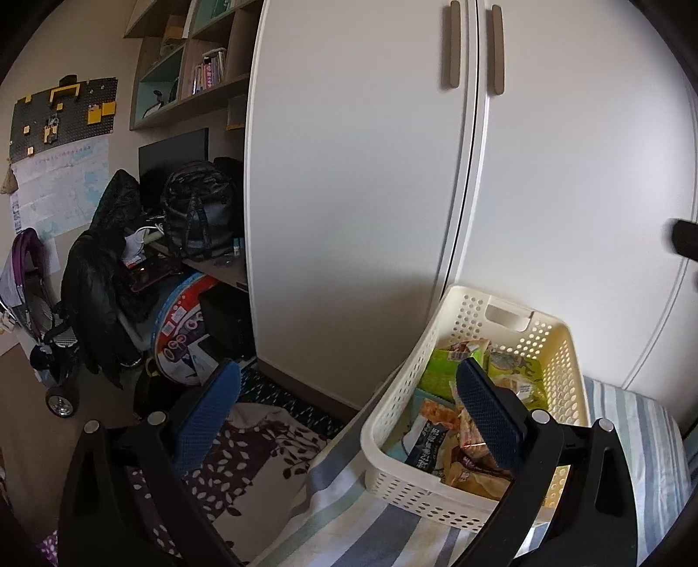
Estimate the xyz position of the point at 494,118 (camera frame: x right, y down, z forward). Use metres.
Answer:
(0.196, -0.222, 0.265)

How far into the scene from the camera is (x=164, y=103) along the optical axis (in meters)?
0.94

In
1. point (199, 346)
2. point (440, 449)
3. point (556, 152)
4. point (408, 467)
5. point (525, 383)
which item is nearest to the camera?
point (408, 467)

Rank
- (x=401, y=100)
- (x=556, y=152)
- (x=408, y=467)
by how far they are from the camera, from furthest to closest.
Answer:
(x=401, y=100), (x=556, y=152), (x=408, y=467)

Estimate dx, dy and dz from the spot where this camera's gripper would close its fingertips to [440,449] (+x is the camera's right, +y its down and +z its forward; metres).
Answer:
(0.083, 0.108, 0.064)

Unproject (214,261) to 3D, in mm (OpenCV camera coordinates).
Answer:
(-407, -78, 762)

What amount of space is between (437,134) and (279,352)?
605mm

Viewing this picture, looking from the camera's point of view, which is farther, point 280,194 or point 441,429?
point 280,194

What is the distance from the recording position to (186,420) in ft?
0.20

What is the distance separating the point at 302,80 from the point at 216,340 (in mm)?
781

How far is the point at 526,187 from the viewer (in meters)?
0.28

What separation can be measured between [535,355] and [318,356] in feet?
1.47

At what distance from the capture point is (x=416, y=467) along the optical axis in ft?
0.59

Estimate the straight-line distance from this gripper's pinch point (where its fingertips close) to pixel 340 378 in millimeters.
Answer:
495

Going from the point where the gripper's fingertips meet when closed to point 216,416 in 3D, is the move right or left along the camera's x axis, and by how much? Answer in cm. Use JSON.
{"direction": "left", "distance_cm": 4.5}

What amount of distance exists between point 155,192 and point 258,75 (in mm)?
1047

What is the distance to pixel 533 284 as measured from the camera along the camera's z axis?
0.32 metres

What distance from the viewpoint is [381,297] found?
45.8 centimetres

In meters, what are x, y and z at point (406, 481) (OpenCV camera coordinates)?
(0.034, 0.110, 0.120)

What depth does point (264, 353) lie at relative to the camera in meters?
0.71

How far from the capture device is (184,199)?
692 millimetres

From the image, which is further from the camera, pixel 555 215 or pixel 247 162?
pixel 247 162

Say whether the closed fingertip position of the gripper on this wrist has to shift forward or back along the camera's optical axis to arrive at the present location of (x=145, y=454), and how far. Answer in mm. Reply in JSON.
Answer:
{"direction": "back", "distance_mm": 86}

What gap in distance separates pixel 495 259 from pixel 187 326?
2.968 feet

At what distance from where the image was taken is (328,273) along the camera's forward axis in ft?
1.62

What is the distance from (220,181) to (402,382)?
84.3 centimetres
